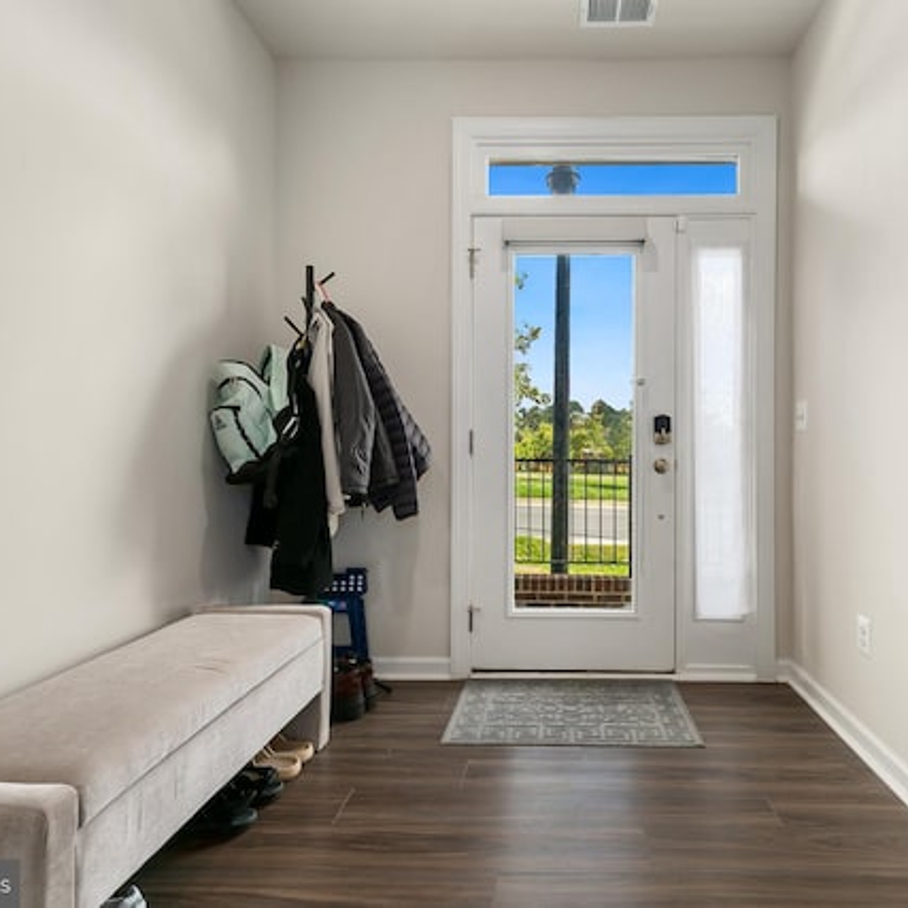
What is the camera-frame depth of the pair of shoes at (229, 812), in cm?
210.0
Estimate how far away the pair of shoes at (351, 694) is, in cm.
296.5
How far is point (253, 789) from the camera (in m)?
2.238
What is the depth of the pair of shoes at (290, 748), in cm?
257.2
